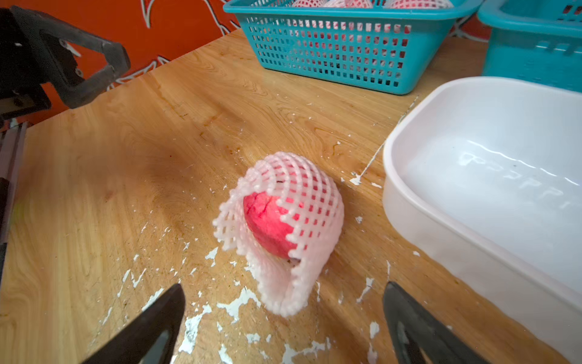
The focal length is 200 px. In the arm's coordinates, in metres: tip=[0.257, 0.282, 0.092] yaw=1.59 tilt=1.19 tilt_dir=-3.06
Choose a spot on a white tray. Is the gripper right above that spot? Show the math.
White tray: at (504, 170)
Spot straight below the gripper: (300, 322)
Error right in the image ≈ 0.202 m
Error up in the image ≈ 0.113 m
Image right, in the arm's axes = (cos(yaw), sin(yaw)) = (cos(1.59), sin(1.59)) = (-0.019, 1.000)
Image up, in the arm's axes = (-sin(yaw), cos(yaw)) = (-1.000, -0.019)
Move = error right × image right + error up × image up = 0.202 × (-0.019, 1.000) + 0.113 × (-1.000, -0.019) = (-0.117, 0.200) m
Target = tip + move = (0.257, 0.282) + (-0.117, 0.200) = (0.140, 0.482) m
Length of the move = √((-0.117)² + 0.200²) = 0.232 m
Lined up (within 0.02 m)? 0.232 ≥ 0.02, so no
